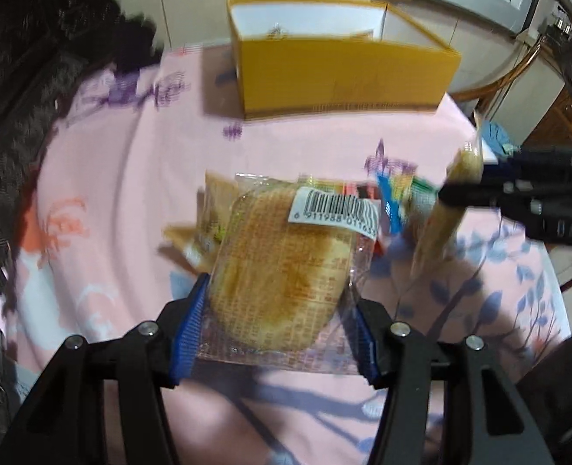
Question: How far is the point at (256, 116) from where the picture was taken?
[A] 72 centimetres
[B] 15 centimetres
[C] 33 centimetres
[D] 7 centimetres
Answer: C

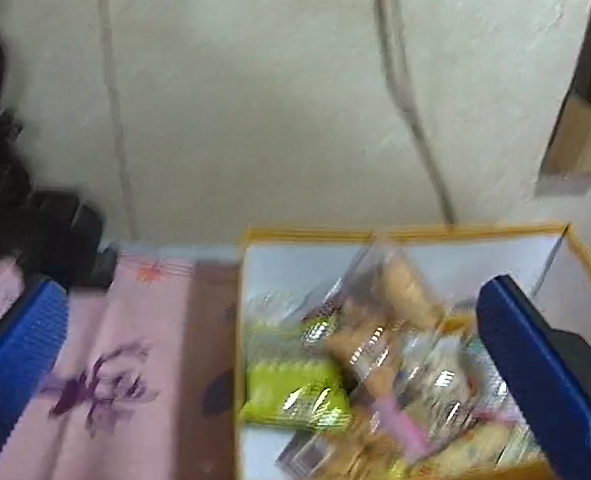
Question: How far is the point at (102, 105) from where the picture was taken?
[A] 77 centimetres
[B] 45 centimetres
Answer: B

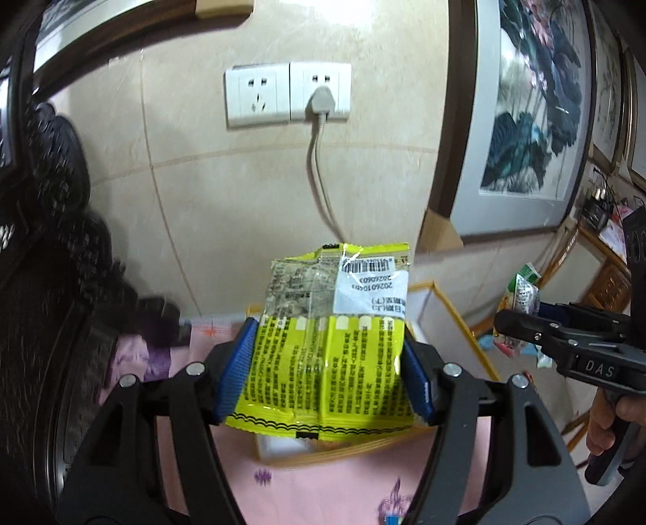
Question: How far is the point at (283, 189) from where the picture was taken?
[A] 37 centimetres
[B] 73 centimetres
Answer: A

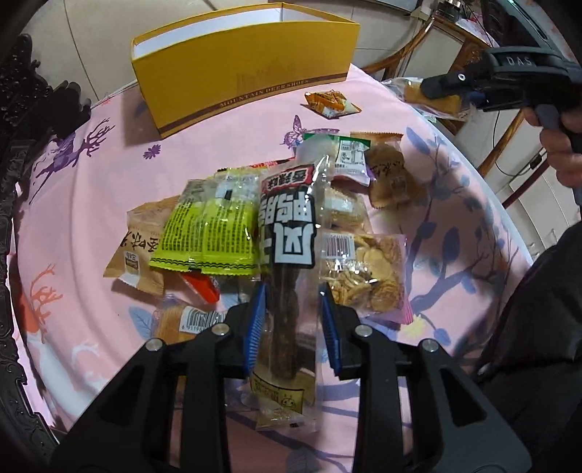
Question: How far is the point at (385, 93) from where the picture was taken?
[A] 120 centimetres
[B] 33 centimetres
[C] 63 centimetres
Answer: B

